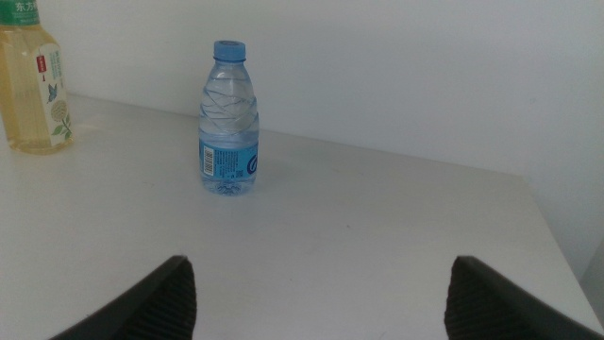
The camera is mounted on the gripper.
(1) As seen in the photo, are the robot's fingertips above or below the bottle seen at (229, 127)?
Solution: below
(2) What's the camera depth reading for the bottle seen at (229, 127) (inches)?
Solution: 17.4 inches
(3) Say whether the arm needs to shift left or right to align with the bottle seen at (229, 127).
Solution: left
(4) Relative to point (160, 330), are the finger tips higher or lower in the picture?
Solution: higher
